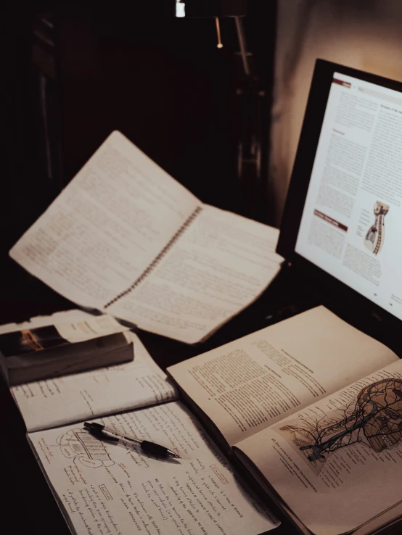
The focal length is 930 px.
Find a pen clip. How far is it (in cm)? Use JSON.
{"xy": [102, 436], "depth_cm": 115.1}
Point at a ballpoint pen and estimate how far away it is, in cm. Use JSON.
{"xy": [128, 440], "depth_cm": 113.9}
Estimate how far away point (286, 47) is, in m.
1.659
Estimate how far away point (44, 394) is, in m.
1.230
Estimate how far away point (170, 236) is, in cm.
156.7
